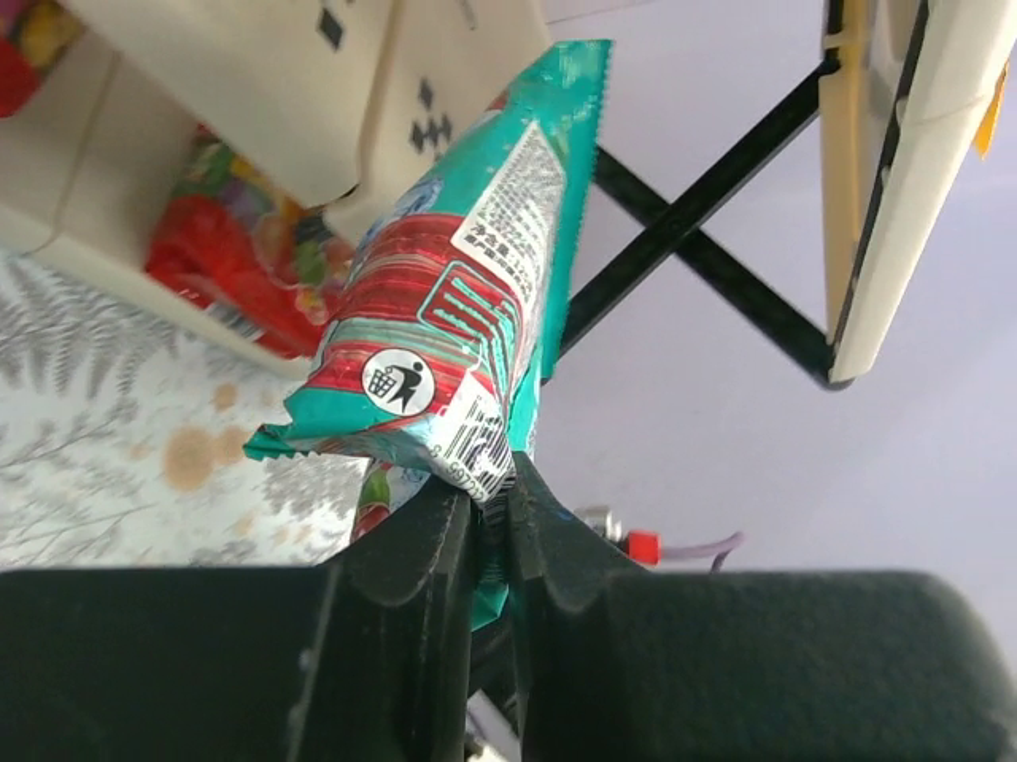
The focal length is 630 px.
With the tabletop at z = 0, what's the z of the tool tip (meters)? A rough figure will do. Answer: About 0.32 m.
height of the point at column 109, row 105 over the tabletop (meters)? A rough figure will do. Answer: About 0.03 m.
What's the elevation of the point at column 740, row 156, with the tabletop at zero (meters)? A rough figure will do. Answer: About 0.36 m.
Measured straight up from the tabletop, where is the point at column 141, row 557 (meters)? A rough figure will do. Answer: About 0.00 m.
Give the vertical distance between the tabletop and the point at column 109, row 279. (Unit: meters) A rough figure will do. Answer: About 0.02 m.
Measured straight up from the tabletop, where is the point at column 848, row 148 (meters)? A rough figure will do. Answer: About 0.43 m.
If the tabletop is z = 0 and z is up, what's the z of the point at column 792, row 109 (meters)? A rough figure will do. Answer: About 0.40 m.
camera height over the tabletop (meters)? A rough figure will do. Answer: About 0.38 m.
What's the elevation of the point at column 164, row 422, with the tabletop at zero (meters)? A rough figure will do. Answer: About 0.00 m.
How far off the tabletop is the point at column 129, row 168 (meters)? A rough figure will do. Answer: About 0.03 m.
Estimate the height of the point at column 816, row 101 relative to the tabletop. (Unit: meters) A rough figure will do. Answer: About 0.41 m.
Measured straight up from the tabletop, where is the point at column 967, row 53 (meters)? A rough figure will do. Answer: About 0.42 m.
